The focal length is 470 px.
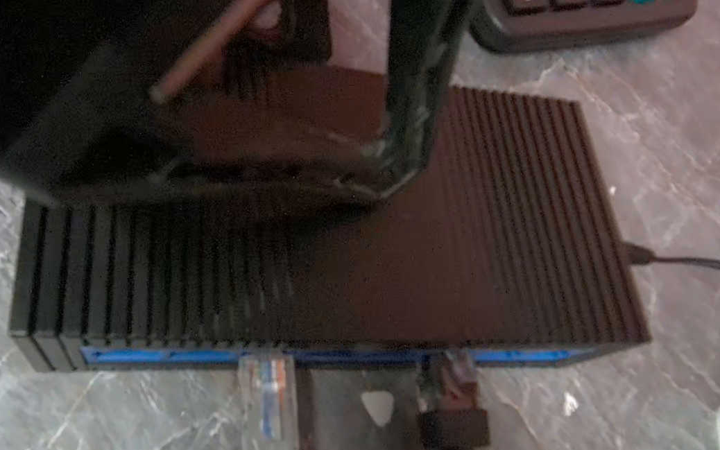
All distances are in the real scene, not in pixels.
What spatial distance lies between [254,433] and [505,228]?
7.4 cm

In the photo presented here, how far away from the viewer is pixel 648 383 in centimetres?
16.0

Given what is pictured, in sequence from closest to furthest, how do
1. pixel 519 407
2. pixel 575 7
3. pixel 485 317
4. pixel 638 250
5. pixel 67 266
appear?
pixel 67 266, pixel 485 317, pixel 519 407, pixel 638 250, pixel 575 7

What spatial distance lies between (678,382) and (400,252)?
114 millimetres

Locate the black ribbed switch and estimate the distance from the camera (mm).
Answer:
(435, 257), 110 mm

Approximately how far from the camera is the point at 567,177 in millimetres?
136

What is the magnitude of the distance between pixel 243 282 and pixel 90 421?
0.045m

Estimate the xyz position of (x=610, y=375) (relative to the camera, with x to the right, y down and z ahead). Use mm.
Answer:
(73, 44, 155)

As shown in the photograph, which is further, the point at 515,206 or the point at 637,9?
the point at 637,9

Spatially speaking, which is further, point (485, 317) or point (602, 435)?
point (602, 435)

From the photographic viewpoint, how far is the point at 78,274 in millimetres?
75

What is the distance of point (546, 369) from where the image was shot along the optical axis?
0.477 ft

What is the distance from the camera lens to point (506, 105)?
0.459 feet

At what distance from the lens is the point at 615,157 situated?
200 millimetres

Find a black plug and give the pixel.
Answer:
[456,430]

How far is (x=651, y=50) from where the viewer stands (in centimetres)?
24.1

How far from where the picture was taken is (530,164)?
13.4 centimetres

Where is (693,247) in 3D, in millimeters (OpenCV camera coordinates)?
(116, 10, 196)

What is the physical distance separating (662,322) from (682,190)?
0.190ft
